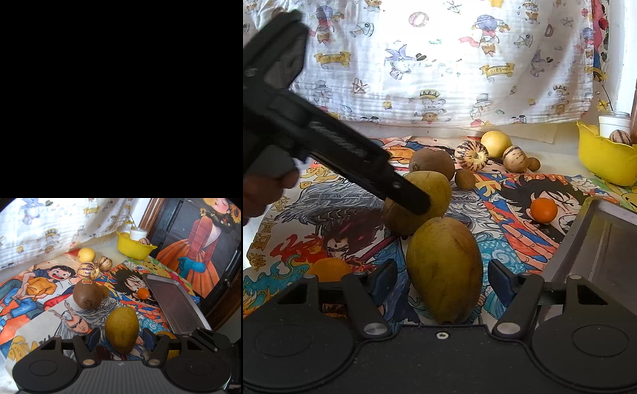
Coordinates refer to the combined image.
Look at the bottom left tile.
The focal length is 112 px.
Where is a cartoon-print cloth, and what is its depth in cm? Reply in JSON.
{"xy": [45, 303], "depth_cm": 17.7}
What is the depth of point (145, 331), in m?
0.122
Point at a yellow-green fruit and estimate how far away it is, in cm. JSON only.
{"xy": [122, 330], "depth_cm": 14.7}
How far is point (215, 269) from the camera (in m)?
0.676
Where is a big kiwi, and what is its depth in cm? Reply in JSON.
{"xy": [86, 294], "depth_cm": 17.9}
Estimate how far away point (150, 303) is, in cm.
30.0
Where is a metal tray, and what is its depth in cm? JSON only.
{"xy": [175, 303], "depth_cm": 34.7}
